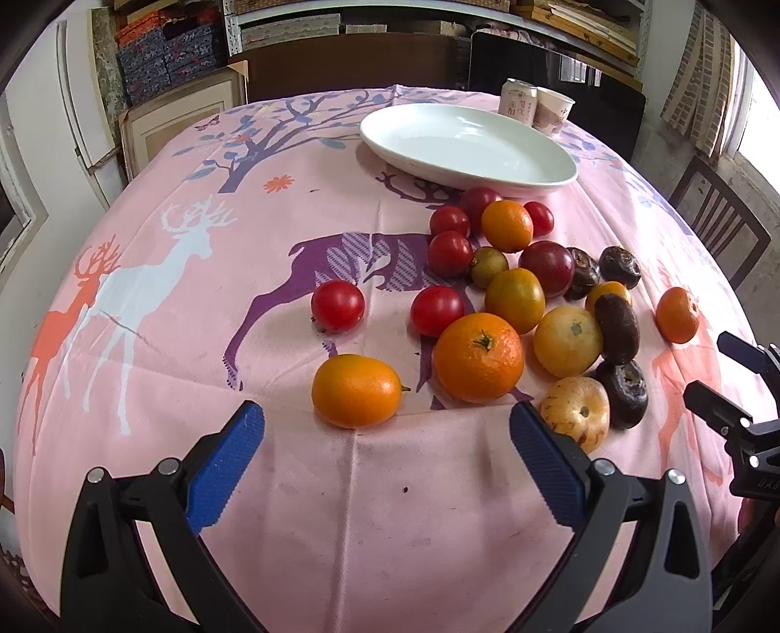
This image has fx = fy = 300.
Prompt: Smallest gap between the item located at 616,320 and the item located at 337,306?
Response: 12.8 cm

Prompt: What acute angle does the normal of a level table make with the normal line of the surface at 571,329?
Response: 8 deg

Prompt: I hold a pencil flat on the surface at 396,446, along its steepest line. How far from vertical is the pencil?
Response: 90 deg

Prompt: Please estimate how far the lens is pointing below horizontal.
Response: 55 deg

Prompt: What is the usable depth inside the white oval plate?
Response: 3.4 cm

